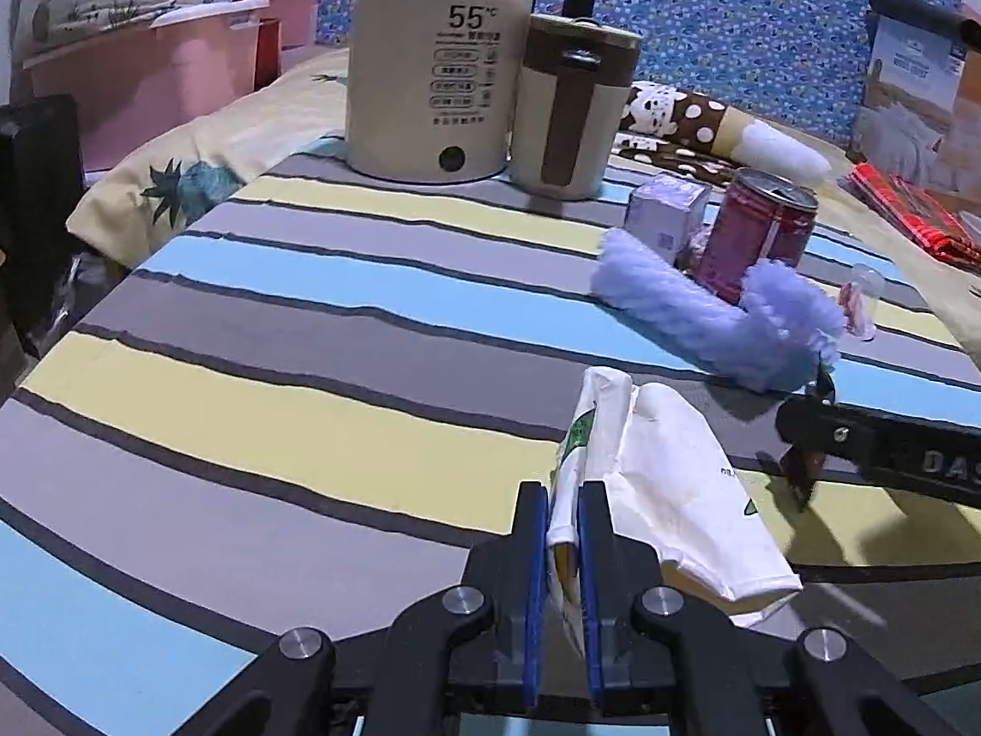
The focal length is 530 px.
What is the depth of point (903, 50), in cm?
104.9
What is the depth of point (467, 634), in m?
0.072
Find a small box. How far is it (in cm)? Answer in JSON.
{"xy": [665, 213], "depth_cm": 28.7}
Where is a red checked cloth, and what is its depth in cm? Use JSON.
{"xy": [898, 201], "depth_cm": 90.5}
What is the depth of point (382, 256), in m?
0.277
